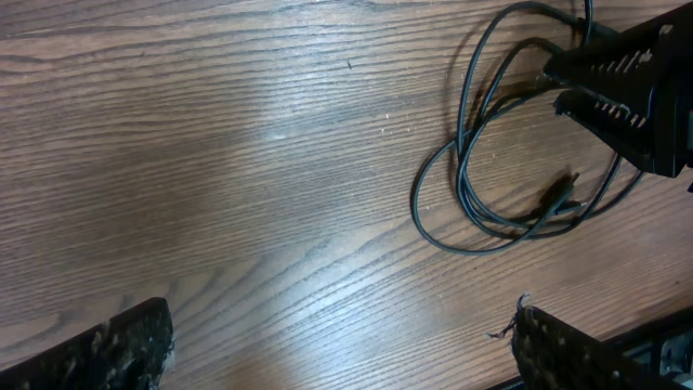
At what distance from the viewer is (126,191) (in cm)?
22.3

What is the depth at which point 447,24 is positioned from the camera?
0.812 ft

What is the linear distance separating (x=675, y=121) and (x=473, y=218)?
0.459 feet

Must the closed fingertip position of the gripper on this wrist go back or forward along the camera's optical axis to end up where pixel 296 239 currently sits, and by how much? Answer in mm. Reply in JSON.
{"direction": "forward", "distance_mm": 165}

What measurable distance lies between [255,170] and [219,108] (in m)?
0.05

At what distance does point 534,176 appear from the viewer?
0.30 meters

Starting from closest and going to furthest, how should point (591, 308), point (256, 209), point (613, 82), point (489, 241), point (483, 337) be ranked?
point (613, 82) → point (256, 209) → point (489, 241) → point (483, 337) → point (591, 308)

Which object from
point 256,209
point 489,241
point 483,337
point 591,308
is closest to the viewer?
point 256,209

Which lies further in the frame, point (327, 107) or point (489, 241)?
point (489, 241)

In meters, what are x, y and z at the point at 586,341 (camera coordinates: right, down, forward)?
(0.049, 0.030, 0.071)

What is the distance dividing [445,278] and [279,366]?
0.16m

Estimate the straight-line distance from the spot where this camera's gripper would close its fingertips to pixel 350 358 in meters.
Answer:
0.23

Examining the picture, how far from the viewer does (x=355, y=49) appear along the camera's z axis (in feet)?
0.78

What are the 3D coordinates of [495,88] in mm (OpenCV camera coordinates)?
(113, -82, 269)

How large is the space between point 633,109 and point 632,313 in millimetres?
301

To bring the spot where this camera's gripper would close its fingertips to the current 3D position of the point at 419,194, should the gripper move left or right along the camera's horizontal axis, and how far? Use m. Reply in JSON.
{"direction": "right", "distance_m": 0.057}

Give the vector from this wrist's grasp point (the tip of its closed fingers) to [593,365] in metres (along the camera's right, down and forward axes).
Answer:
(0.048, -0.001, -0.029)

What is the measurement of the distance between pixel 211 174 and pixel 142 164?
4.2cm

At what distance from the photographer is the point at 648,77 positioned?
0.18 m

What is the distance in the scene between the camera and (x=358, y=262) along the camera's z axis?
0.28m

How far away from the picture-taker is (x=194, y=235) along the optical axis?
0.24 m

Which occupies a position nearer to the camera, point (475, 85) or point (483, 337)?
point (475, 85)

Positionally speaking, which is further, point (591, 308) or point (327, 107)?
point (591, 308)

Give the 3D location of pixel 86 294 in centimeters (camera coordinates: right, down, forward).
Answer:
(-17.5, 6.6, 23.3)

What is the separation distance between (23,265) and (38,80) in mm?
115

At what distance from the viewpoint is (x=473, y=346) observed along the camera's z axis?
33.3 cm

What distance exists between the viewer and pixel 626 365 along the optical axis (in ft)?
0.21
